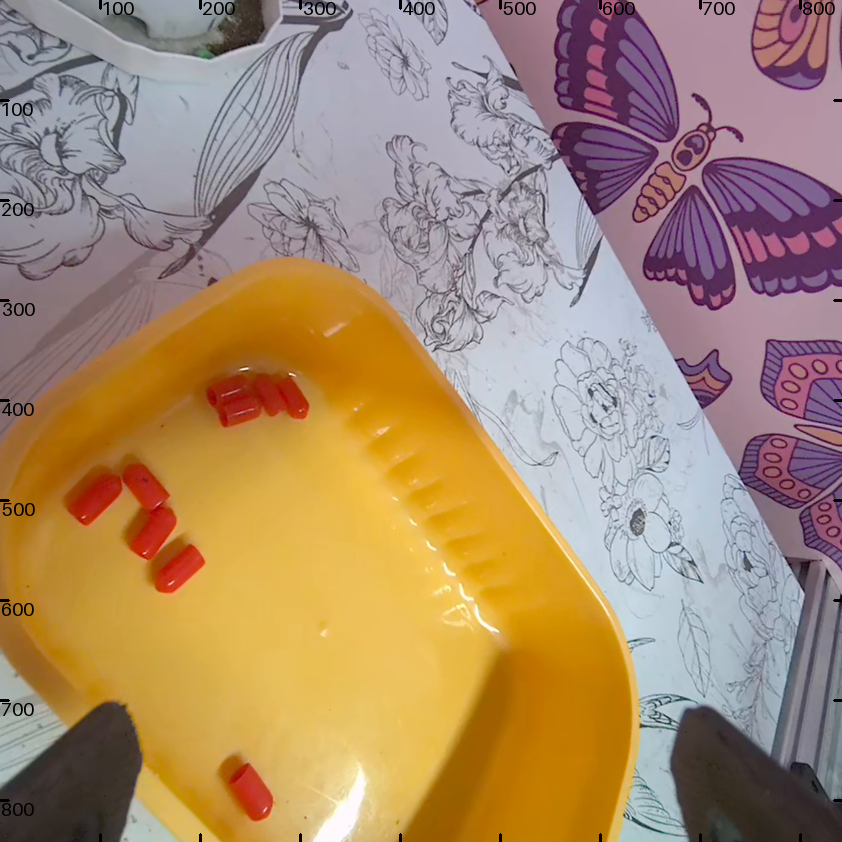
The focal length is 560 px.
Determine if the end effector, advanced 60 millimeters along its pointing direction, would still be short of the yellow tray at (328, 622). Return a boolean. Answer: True
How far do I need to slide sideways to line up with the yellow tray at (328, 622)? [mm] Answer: 35 millimeters left
